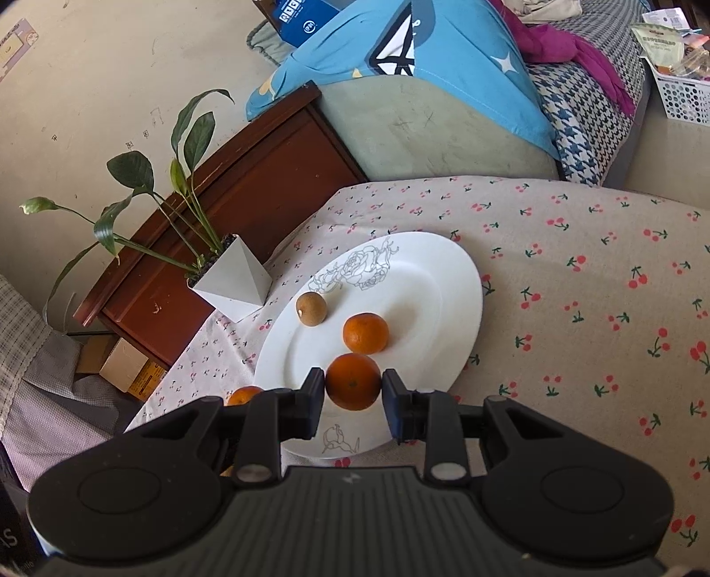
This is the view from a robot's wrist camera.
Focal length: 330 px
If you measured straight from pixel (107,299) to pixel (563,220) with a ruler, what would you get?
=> 20.5 in
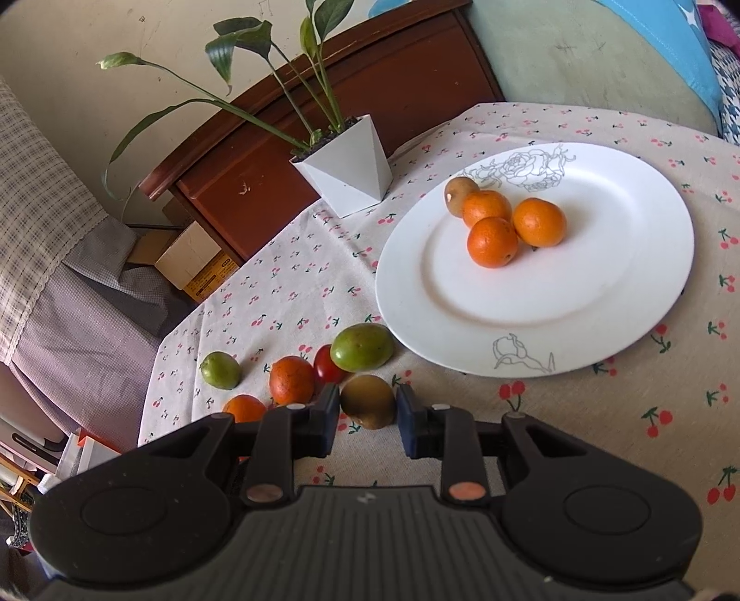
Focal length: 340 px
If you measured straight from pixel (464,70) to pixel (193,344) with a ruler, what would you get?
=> 19.4 in
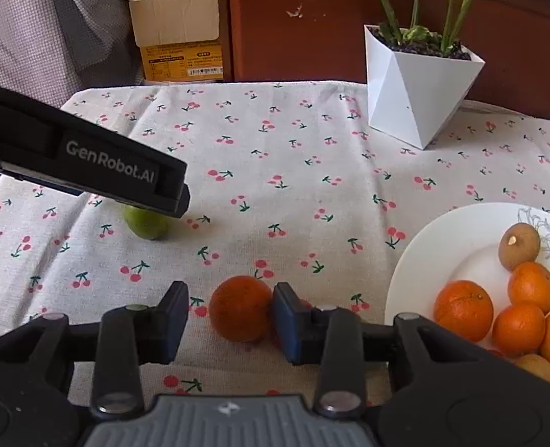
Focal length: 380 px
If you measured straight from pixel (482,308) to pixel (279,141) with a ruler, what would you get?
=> 7.9 in
